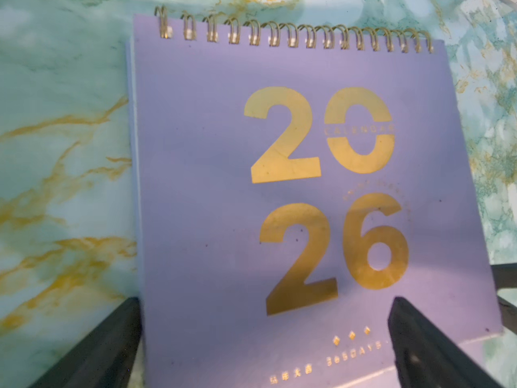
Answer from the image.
**Distance from the jaw tips to the lilac calendar along the approach axis?**
about 0.031m

**what's the in-plane offset to the lilac calendar from the tool tip's line**
0.020m right, then 0.019m up

**How should I move, left or right, to get my gripper in line with the spiral binding?**
left

